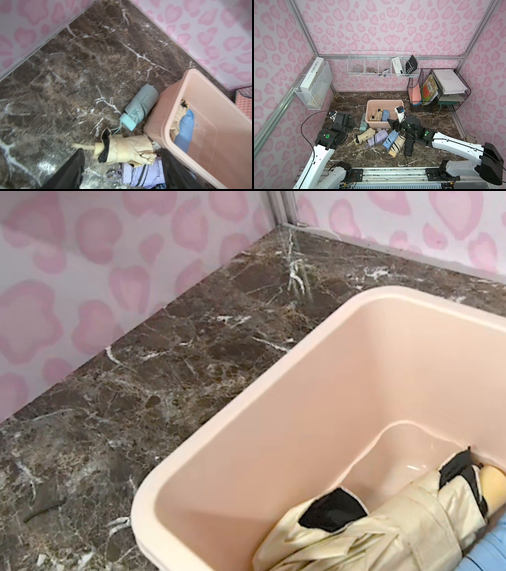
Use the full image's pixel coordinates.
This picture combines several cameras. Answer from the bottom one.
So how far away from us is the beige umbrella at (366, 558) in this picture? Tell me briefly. Somewhere near 28.1 cm.
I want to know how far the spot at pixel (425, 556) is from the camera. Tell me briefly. 29.5 cm.
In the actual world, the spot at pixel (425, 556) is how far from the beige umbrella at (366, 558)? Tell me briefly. Estimated: 4.4 cm.
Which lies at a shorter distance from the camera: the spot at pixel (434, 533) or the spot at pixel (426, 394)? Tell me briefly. The spot at pixel (434, 533), it seems.
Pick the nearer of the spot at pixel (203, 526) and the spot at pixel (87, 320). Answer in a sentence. The spot at pixel (203, 526) sits closer.
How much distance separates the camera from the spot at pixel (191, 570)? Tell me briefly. Approximately 23.1 cm.
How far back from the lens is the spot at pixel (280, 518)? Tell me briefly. Depth: 32.5 cm.
